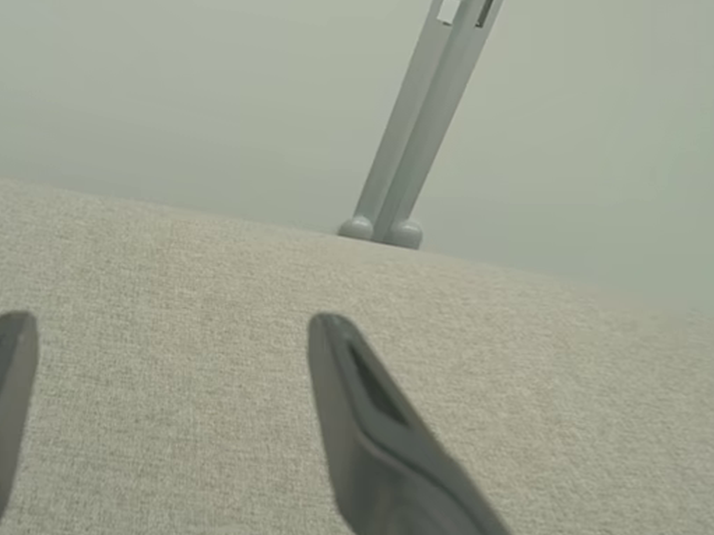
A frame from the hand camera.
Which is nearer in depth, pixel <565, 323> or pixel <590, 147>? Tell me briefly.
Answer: Pretty sure it's pixel <565, 323>.
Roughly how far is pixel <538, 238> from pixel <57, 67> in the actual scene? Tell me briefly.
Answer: Straight line: 56.8 cm.
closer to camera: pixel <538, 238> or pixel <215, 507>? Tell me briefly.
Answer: Pixel <215, 507> sits closer.
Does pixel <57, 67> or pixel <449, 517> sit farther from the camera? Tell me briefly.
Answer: I'd go with pixel <57, 67>.
